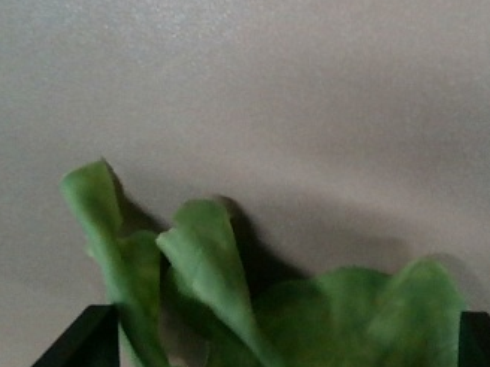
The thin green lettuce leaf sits 1.7 centimetres from the gripper's fingertips.
